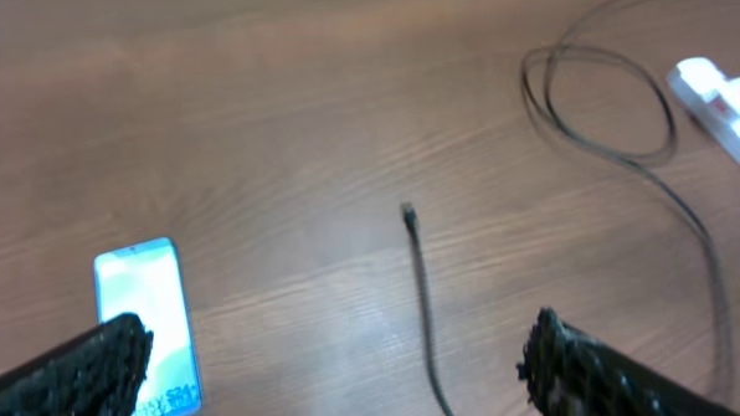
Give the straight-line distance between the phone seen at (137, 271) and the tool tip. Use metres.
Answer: 0.348m
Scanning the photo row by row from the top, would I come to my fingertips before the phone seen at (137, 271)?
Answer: no
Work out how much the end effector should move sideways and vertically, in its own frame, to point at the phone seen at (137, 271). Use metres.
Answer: left: 0.196m, down: 0.162m
